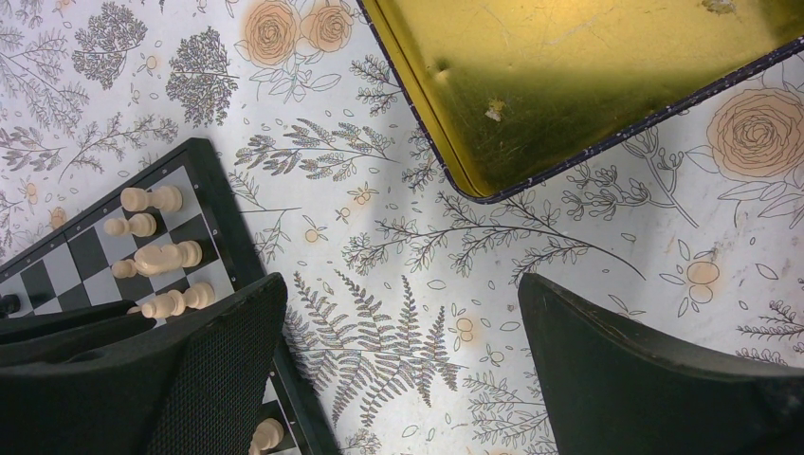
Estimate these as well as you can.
1. Sideways adjustment for the board at (57, 275)?
A: left: 26.5cm
B: right: 26.5cm
A
2. lateral delta fingertips to the shiny gold rectangular tin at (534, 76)
A: left: 6.4cm
B: right: 6.4cm
B
3. Do we move right or left to line up with the tan pawn at (163, 198)?
A: left
B: right
A
